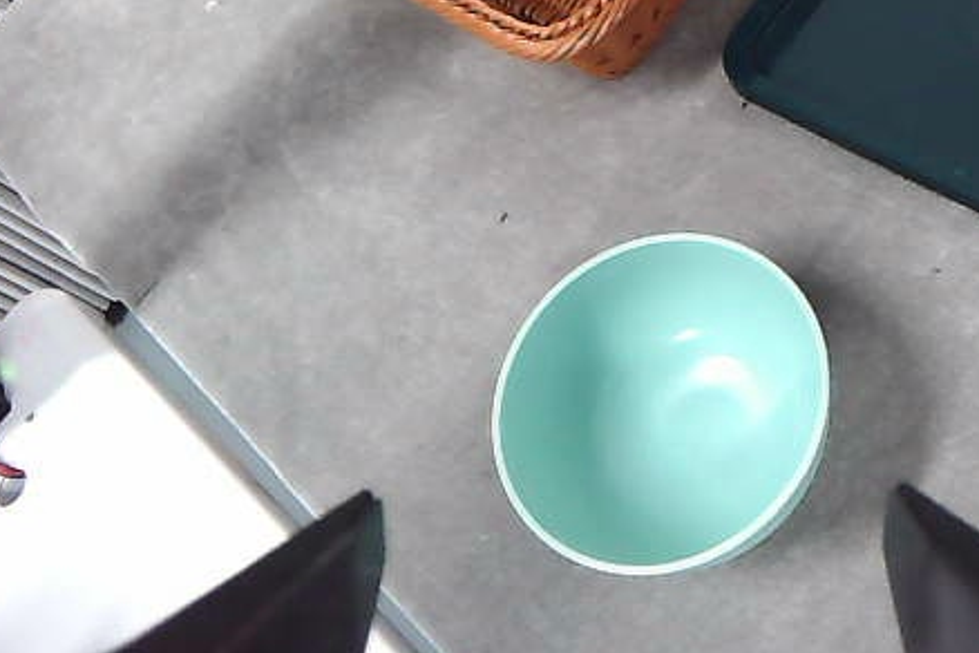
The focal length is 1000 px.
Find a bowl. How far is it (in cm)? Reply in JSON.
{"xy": [662, 392], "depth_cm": 39.0}
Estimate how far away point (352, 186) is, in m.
0.511
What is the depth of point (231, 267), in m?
0.516
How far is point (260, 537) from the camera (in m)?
0.432
